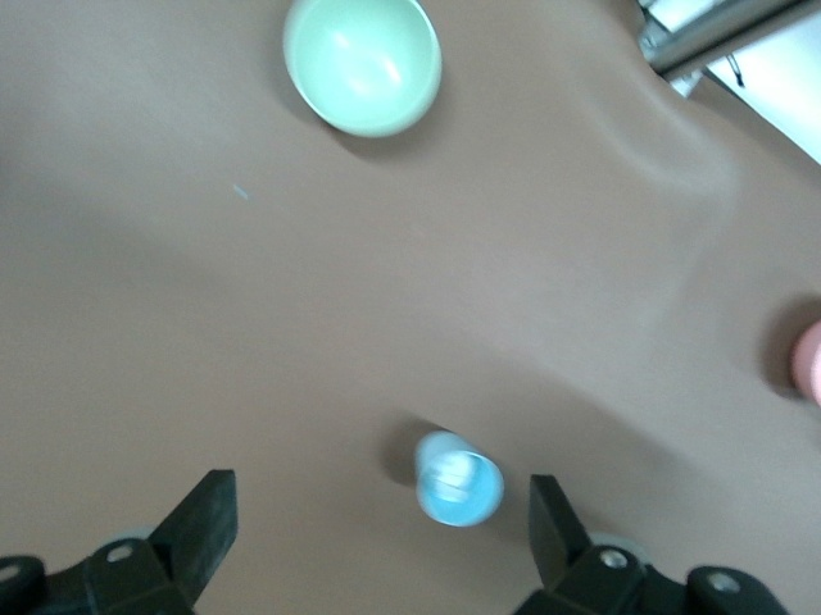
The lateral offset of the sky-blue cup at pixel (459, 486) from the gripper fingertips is 0.06 m right.
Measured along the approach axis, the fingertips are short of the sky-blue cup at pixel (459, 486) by 0.32 m.
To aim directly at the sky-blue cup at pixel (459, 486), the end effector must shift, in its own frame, down.
